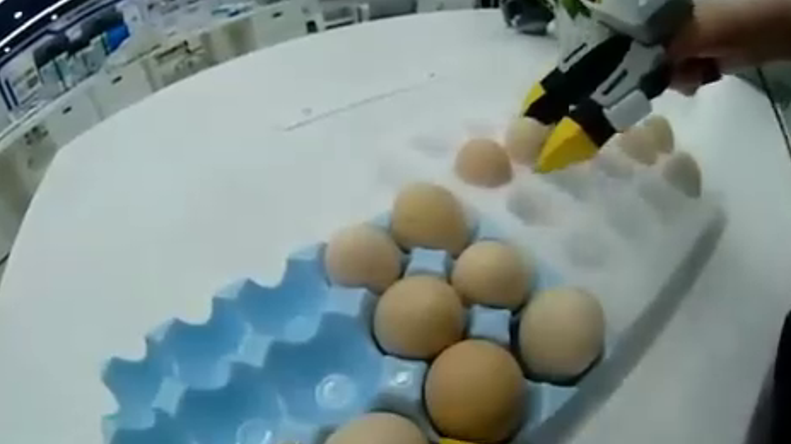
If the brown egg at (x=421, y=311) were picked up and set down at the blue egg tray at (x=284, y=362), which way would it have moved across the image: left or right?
left
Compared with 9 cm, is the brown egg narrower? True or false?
true
